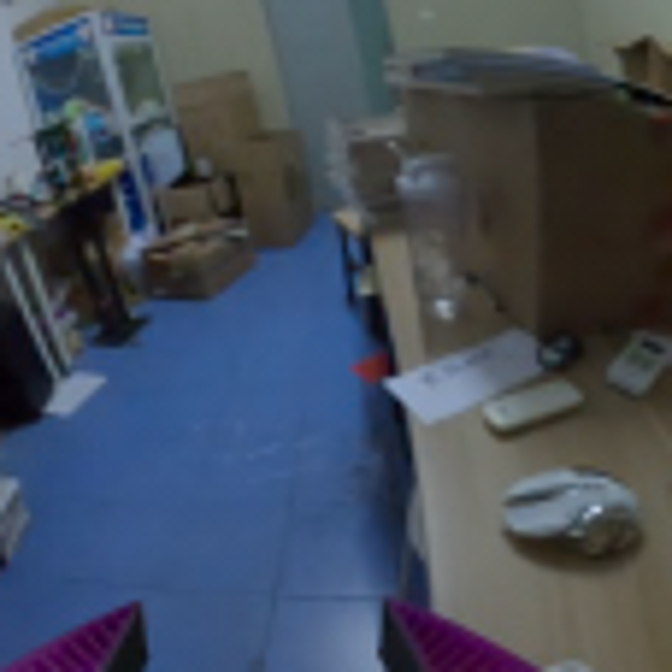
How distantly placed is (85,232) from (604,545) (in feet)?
9.028

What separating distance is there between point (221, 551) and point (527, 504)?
110.7 centimetres

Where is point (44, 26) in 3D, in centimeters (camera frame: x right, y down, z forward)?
(-183.8, -225.5, 264.4)

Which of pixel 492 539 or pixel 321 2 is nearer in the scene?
pixel 492 539

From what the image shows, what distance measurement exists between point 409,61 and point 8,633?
160.6cm

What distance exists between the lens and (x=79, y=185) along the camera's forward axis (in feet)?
7.803

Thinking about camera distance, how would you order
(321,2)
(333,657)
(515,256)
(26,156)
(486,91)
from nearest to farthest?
(486,91) < (515,256) < (333,657) < (26,156) < (321,2)

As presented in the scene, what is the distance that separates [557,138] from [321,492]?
3.937 ft

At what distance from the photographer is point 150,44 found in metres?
3.359

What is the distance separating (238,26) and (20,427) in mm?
3237

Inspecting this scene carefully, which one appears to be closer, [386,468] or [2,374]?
[386,468]

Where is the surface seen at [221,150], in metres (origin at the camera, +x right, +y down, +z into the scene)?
(-0.707, -1.243, 3.196)

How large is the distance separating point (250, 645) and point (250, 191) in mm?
2747

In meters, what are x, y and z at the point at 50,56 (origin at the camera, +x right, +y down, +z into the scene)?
(-1.782, -1.993, 2.704)

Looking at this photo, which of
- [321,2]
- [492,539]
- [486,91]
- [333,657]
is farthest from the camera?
[321,2]

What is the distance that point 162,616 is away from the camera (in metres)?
1.105

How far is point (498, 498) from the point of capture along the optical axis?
0.431 m

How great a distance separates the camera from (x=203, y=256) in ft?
8.754

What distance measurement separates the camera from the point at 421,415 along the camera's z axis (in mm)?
545

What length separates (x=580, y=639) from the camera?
0.971ft

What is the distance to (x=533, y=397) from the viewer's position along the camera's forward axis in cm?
52.7

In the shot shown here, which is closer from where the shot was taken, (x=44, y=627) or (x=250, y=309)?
(x=44, y=627)

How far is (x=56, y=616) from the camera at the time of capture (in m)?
1.094
